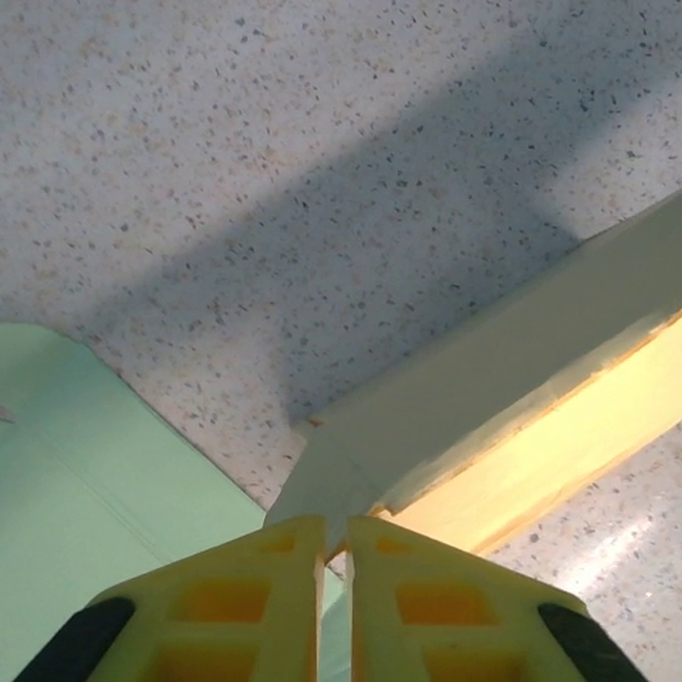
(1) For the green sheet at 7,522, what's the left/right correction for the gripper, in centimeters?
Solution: left by 12.7 centimeters
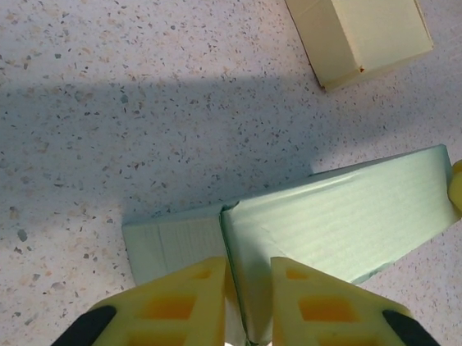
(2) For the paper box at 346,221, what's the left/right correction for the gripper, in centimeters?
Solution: right by 3.6 centimeters
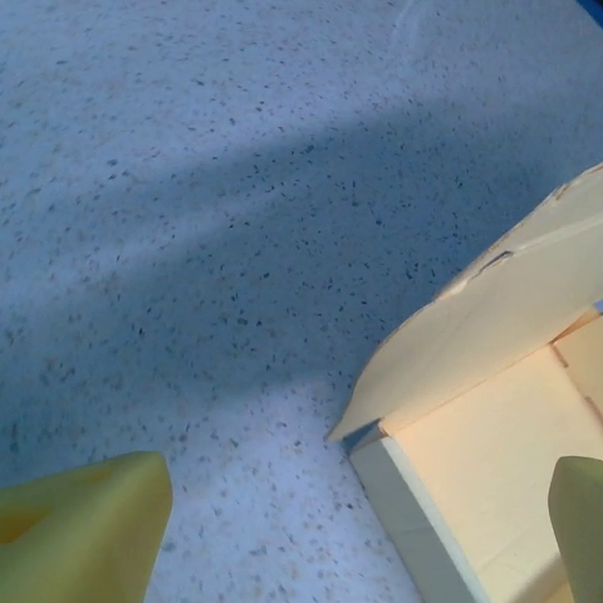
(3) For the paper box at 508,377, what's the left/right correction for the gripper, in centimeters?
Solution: right by 8.2 centimeters
